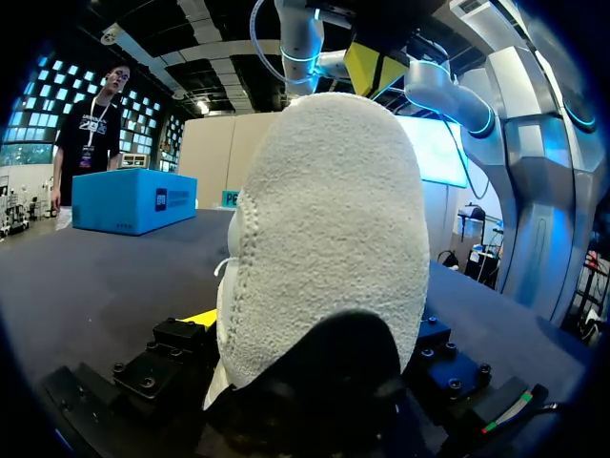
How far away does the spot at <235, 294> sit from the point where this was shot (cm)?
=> 6.2 cm.
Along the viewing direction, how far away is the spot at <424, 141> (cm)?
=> 150.5 cm.
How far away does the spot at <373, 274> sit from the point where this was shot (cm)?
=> 5.9 cm.
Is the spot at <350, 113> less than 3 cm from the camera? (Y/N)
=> N.
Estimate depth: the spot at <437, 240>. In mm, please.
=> 2289 mm.
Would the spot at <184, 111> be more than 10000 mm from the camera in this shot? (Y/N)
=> N.
